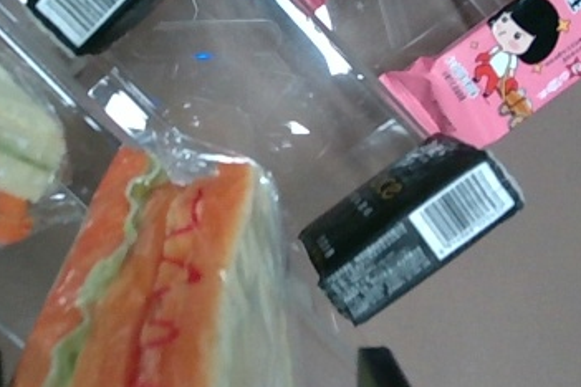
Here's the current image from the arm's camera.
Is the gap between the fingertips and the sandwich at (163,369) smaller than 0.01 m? No
